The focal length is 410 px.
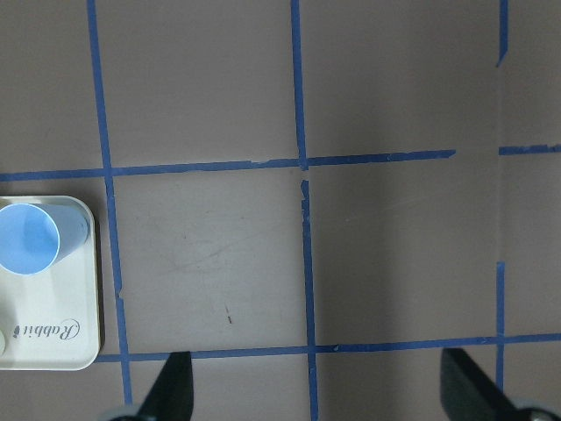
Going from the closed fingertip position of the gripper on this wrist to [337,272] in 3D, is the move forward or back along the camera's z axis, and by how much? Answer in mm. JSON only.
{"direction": "forward", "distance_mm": 351}

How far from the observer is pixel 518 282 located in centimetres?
51.1

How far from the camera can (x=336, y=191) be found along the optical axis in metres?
0.50

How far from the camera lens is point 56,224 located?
16.78 inches

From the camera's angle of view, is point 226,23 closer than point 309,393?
Yes

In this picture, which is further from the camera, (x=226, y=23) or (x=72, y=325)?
(x=72, y=325)

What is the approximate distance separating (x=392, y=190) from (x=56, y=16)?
1.487 feet

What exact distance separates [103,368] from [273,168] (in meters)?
0.34

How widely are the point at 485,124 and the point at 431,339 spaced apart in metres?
0.28

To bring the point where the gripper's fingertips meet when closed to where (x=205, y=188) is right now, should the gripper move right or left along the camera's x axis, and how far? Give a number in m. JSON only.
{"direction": "left", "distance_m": 0.109}

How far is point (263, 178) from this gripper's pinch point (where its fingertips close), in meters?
0.35

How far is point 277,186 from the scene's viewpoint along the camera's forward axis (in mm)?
500

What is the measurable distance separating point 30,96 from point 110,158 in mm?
120

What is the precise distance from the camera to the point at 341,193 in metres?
0.50

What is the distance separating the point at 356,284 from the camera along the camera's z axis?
0.51 meters

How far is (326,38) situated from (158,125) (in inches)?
8.94

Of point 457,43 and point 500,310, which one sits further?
point 500,310

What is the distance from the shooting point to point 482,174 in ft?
1.63

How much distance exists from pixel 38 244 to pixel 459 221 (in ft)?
1.69

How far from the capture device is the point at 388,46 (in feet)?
1.57

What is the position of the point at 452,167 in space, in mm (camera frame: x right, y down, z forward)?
(206, -52, 495)

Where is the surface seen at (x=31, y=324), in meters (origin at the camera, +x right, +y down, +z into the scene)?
(-0.326, 0.147, 0.519)

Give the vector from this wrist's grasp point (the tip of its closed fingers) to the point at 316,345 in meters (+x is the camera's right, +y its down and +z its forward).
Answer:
(0.029, 0.116, 0.362)

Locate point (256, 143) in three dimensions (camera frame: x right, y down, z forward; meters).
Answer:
(-0.034, -0.081, 0.494)

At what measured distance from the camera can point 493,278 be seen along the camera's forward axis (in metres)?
0.51
